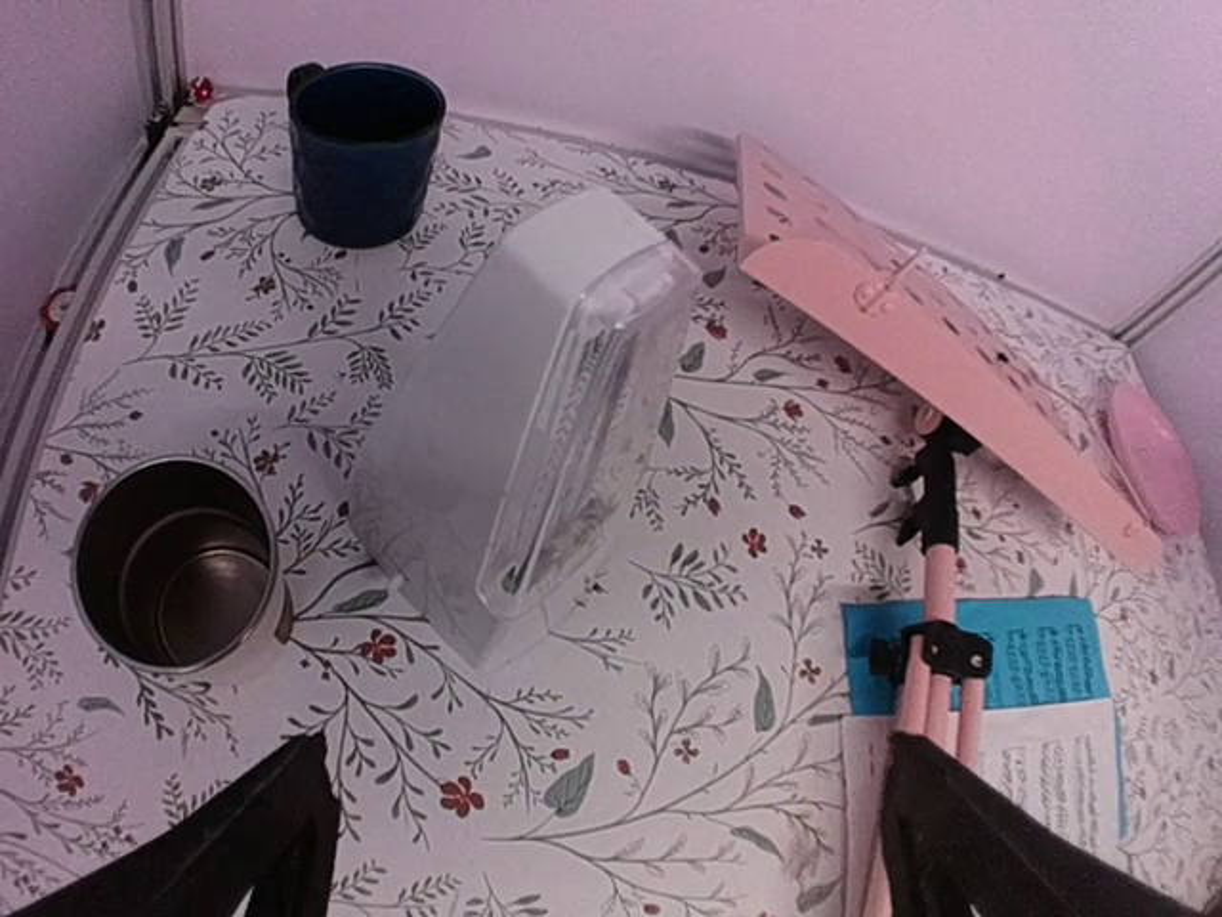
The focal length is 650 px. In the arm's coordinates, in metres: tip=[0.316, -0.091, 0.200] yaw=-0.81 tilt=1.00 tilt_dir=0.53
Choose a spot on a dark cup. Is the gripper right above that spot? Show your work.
Dark cup: at (367, 119)
Spot straight below the gripper: (458, 779)
Offset right in the image ≈ -0.107 m
Offset up in the image ≈ 0.352 m
Image right, in the arm's axes = (cos(yaw), sin(yaw)) = (cos(-0.81), sin(-0.81)) = (0.689, -0.724)
Image up, in the arm's axes = (-sin(yaw), cos(yaw)) = (0.724, 0.689)
Move = offset right × image right + offset up × image up = -0.107 × (0.689, -0.724) + 0.352 × (0.724, 0.689) = (0.181, 0.320) m
New position = tip + move = (0.316, -0.091) + (0.181, 0.320) = (0.497, 0.229) m
Distance to move = √(0.181² + 0.320²) = 0.368 m
Lined up (within 0.02 m)? 0.368 ≥ 0.02, so no
